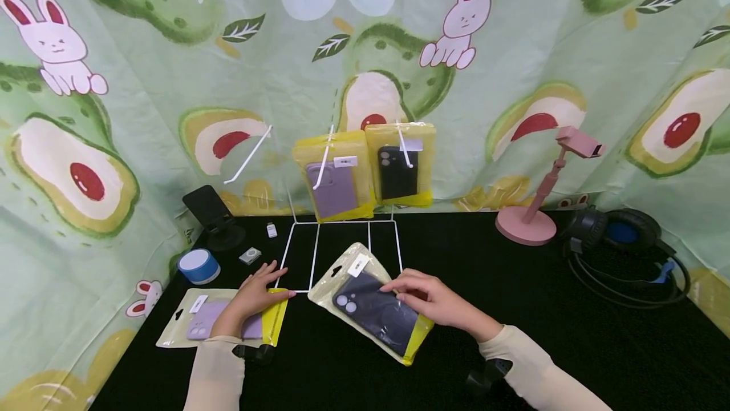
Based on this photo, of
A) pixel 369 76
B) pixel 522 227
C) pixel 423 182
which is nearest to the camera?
pixel 369 76

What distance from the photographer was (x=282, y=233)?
688 millimetres

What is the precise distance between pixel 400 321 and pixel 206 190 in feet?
1.605

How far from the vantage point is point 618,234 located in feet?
1.859

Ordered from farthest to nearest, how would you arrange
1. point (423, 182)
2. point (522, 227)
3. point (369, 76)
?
point (522, 227)
point (423, 182)
point (369, 76)

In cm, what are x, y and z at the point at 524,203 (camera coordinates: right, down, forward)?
(38.8, -0.5, 67.9)

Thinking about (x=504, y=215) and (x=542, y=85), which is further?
(x=504, y=215)

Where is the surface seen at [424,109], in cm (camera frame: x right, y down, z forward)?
(11.2, -19.8, 52.1)

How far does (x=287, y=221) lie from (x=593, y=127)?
2.198ft

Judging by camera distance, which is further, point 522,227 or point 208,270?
point 522,227

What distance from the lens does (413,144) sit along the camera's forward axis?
48.8cm

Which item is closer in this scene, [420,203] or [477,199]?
[420,203]

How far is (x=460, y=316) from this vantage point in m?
0.382

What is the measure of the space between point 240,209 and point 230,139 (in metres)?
0.229

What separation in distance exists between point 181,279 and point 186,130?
13.58 inches

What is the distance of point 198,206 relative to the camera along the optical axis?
598 mm

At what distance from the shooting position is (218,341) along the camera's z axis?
411mm

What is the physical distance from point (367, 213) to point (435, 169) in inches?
7.08

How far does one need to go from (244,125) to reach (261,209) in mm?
252

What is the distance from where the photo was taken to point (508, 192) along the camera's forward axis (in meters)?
0.659

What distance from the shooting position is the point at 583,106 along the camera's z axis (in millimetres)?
498

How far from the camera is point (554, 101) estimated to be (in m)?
0.502

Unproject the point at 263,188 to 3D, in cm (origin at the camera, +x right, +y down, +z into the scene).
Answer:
(-23.8, -4.5, 66.9)
